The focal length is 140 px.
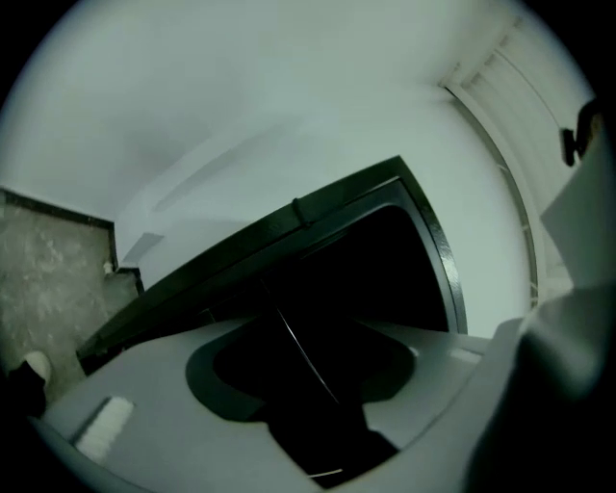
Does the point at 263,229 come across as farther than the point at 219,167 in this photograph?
No

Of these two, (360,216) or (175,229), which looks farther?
(175,229)

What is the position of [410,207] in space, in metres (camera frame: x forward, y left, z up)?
(0.103, -0.085, 0.031)

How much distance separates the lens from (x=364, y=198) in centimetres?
10.1

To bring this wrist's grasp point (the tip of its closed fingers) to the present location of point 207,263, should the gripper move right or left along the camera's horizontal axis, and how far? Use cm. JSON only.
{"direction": "left", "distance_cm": 8.2}

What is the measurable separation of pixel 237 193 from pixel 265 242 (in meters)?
0.524

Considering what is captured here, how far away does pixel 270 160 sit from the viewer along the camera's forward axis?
1.717ft

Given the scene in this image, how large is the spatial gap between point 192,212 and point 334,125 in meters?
0.722

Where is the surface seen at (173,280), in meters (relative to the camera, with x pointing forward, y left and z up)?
(0.092, 0.109, -0.029)

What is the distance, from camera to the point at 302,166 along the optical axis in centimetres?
52.3

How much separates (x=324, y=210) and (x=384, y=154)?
2.148 ft

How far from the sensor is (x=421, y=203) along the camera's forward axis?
0.103m

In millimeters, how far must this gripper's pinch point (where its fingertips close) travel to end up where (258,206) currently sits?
487

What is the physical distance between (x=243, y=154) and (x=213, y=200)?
231 mm

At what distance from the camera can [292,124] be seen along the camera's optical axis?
52.9 cm

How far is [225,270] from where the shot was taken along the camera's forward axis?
9.6cm

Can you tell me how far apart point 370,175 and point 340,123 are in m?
0.668

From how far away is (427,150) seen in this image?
536 millimetres

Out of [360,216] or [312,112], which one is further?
[312,112]

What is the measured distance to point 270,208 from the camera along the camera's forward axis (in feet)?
1.683

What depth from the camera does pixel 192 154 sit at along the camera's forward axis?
19.37 inches

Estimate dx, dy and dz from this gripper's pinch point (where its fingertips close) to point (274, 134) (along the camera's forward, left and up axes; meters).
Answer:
(0.416, 0.147, 0.529)

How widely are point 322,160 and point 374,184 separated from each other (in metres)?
0.512

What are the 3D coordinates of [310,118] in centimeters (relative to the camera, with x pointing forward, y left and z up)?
(53.3, -1.5, 57.0)
